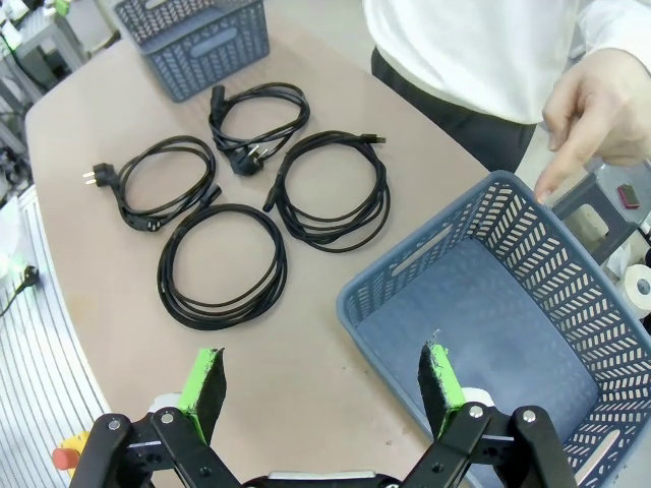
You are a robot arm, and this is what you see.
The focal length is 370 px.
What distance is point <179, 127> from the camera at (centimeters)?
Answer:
About 54.7 cm
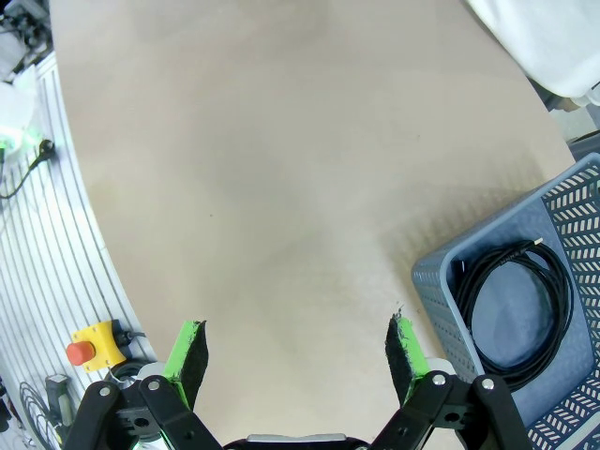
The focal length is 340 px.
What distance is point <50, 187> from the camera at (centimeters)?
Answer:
About 54.4 cm
